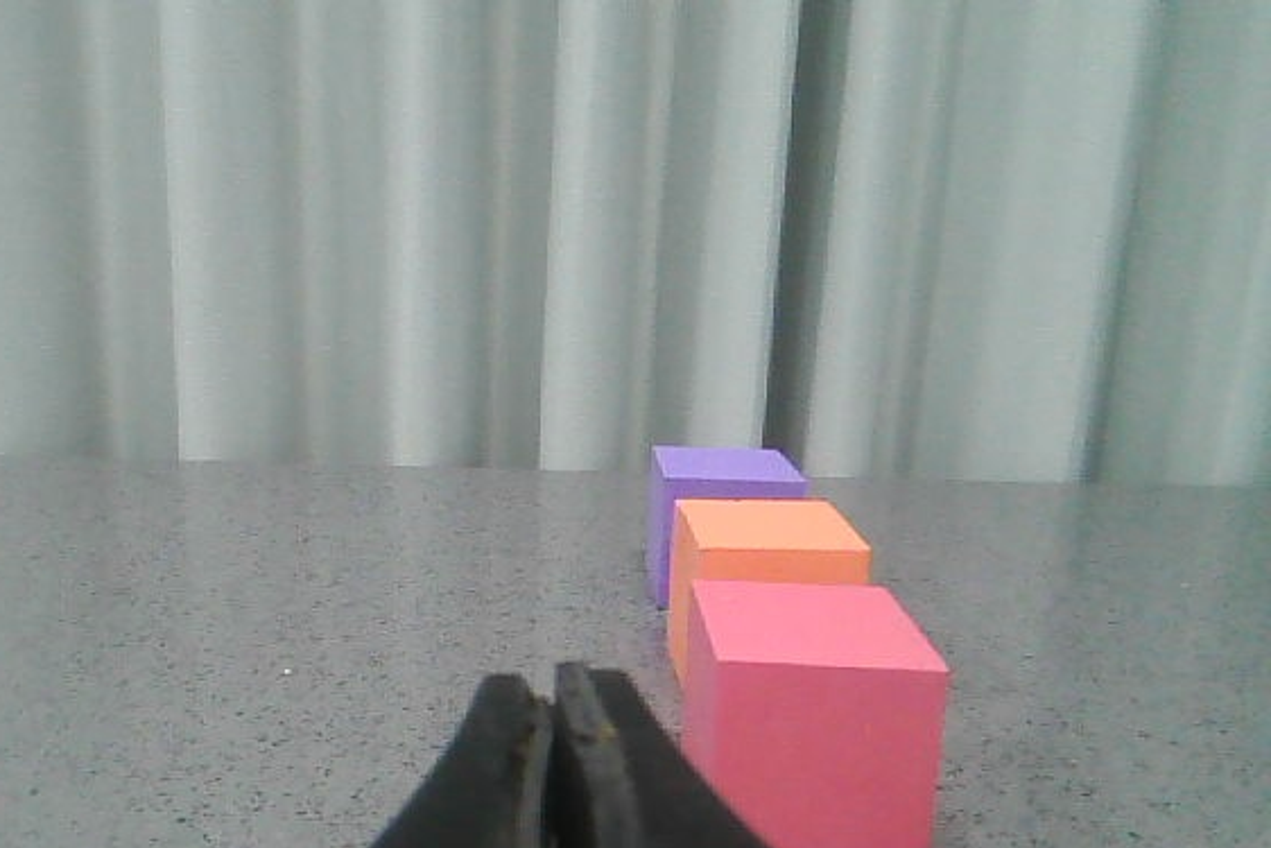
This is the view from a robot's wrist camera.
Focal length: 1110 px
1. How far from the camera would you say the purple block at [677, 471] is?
around 482 mm
